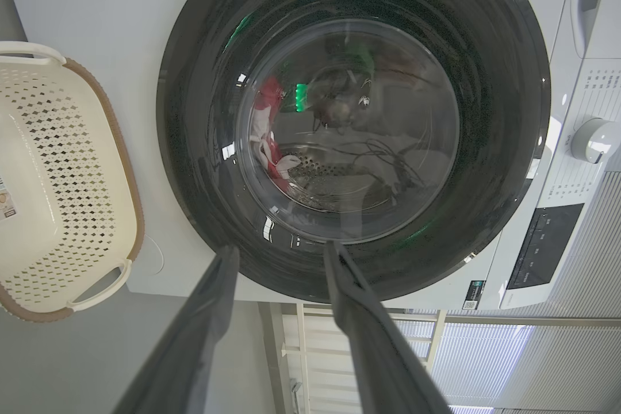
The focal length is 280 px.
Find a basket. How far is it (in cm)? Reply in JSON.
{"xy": [32, 220], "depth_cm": 38.9}
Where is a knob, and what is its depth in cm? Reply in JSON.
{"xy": [597, 140], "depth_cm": 30.7}
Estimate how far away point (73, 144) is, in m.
0.392
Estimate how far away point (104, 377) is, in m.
0.496
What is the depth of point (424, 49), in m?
0.300
